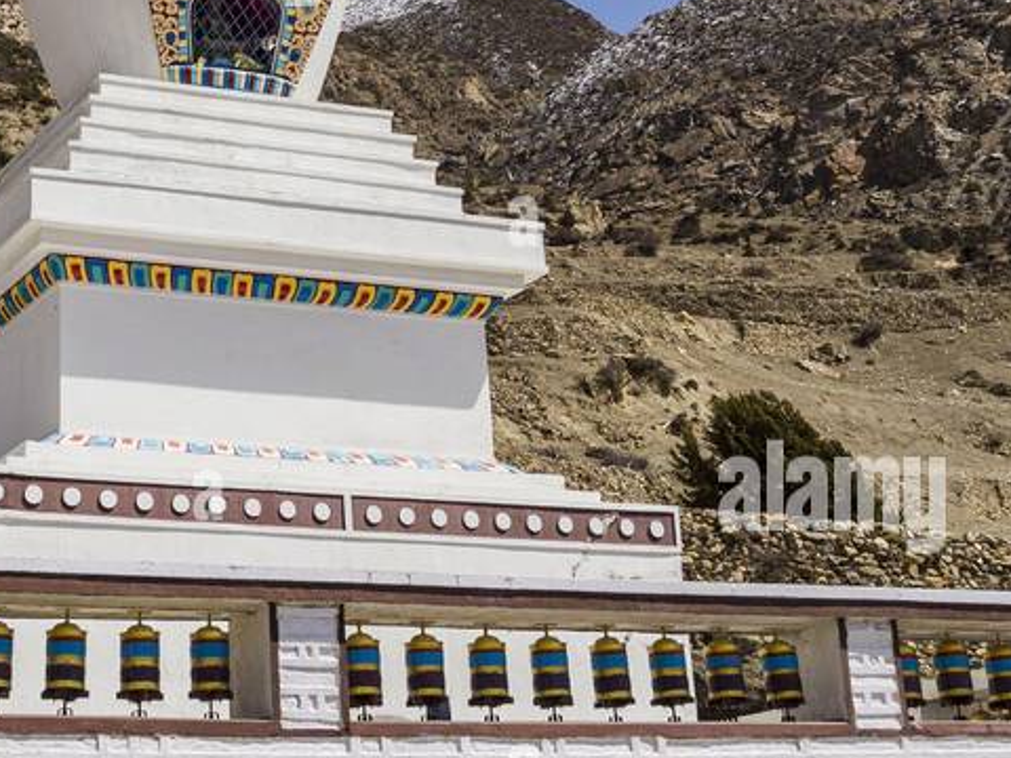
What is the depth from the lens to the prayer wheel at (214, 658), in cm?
886.7
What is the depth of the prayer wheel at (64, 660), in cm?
876.6
